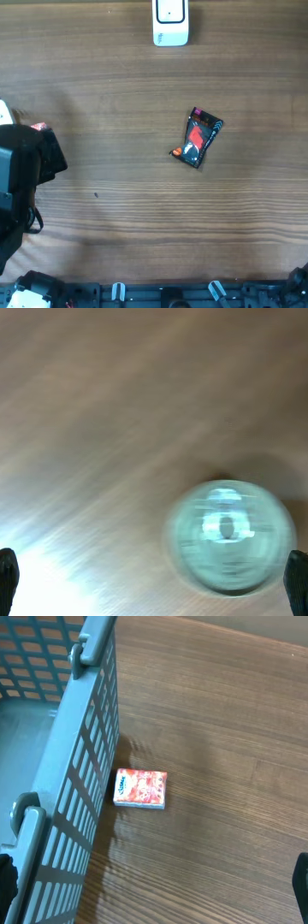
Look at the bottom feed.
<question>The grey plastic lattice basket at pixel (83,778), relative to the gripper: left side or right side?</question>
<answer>Left</answer>
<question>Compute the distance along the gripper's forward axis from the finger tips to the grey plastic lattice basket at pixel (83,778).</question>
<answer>14.5 centimeters</answer>
